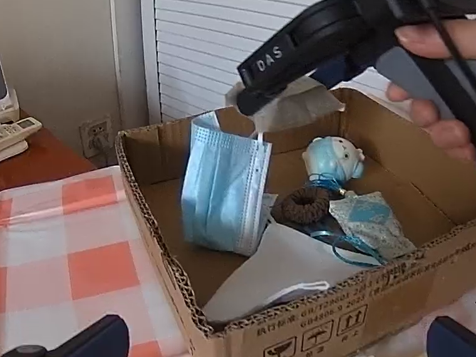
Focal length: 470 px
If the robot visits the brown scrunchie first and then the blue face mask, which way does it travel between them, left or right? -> left
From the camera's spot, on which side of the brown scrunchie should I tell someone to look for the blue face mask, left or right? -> left
